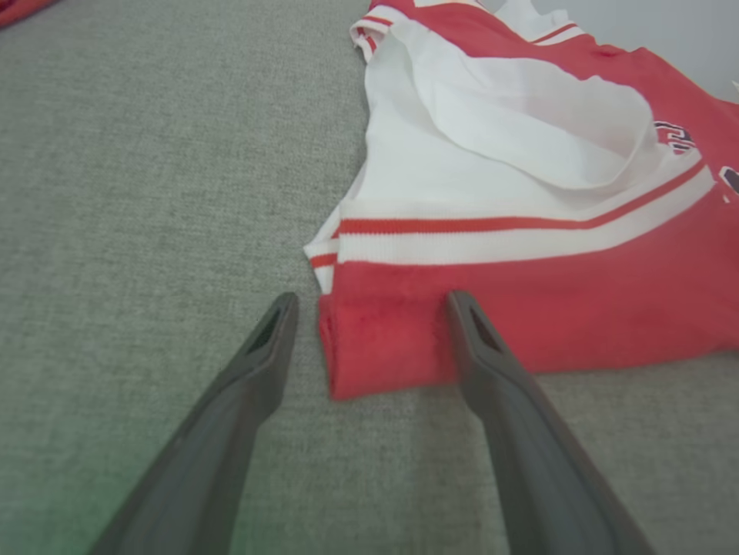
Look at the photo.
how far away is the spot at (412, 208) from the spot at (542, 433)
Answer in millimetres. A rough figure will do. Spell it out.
seventy-seven millimetres
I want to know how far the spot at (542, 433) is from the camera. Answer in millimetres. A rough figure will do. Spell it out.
sixty-five millimetres
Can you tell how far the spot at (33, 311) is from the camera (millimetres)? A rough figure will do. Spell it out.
eighty-seven millimetres
